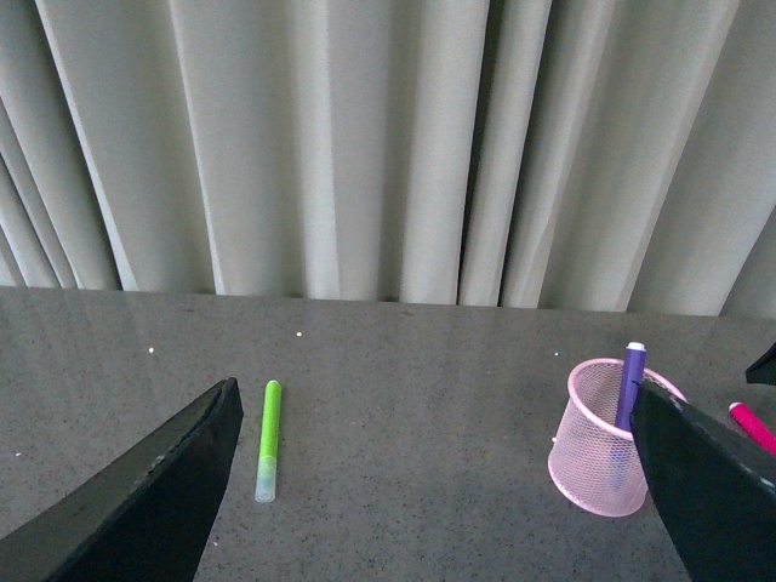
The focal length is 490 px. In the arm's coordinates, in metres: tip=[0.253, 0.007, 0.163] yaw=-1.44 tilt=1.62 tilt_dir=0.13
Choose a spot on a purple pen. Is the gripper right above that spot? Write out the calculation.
Purple pen: pixel (634, 352)
Going straight down, the gripper lands: below the image
Gap right in the image ≈ 0.197 m
Gap up in the image ≈ 0.247 m
Image right, in the arm's axes = (cos(yaw), sin(yaw)) = (cos(-1.44), sin(-1.44)) = (0.130, -0.991)
Image up, in the arm's axes = (-sin(yaw), cos(yaw)) = (0.991, 0.130)
Move = gap right × image right + gap up × image up = 0.197 × (0.130, -0.991) + 0.247 × (0.991, 0.130) = (0.270, -0.163) m
Target = tip + move = (0.253, 0.007) + (0.270, -0.163) = (0.523, -0.156) m
Distance to move = √(0.270² + (-0.163)²) = 0.315 m
Lined up (within 0.02 m)? 0.315 ≥ 0.02, so no
